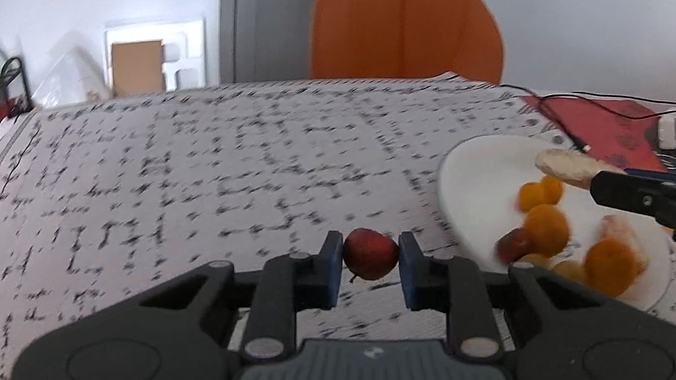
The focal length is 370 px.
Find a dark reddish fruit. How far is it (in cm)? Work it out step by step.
Location: (369, 252)
Endpoints: (360, 277), (379, 232)
Span in the image = sqrt((379 - 360)**2 + (277 - 232)**2) = 49 px
Real span ~ 1.8 cm
Distance = focal length * real span / span in the image = 370 * 1.8 / 49 = 13.6 cm
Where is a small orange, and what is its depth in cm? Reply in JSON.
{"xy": [547, 228], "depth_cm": 23.2}
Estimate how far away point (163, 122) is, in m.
0.327
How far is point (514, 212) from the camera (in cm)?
28.5
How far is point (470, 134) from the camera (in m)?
0.395
